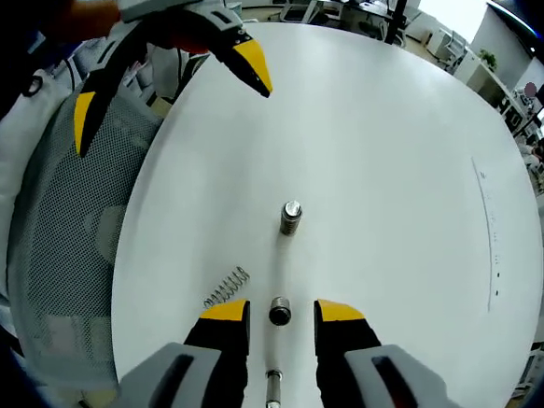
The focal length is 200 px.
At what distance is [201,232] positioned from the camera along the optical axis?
0.641 feet

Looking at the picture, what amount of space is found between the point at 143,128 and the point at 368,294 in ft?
1.206

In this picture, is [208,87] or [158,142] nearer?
[158,142]

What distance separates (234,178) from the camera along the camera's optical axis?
0.217 meters

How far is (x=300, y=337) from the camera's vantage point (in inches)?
6.12

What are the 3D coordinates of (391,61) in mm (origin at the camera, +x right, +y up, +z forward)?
(300, 376, 337)

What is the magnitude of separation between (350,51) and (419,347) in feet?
1.880

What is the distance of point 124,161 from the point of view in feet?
0.730

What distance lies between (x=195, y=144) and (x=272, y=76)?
0.588 ft

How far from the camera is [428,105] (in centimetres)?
27.4

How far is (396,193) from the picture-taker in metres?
0.206

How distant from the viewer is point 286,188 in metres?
0.211

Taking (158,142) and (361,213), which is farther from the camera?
(158,142)

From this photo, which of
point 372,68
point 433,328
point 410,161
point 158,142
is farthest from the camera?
point 372,68

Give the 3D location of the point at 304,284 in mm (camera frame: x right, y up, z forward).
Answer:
(31, -77, 175)

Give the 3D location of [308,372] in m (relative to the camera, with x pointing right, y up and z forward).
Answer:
(0.033, -0.167, 0.140)

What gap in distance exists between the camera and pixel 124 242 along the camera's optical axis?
19.2cm

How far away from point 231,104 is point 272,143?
100 millimetres

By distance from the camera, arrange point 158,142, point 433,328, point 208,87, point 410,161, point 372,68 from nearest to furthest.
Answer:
1. point 433,328
2. point 410,161
3. point 158,142
4. point 208,87
5. point 372,68

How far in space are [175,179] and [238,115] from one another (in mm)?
121

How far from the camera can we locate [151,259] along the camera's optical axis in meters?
0.186

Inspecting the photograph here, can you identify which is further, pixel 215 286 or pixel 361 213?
pixel 361 213

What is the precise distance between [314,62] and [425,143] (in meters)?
0.255
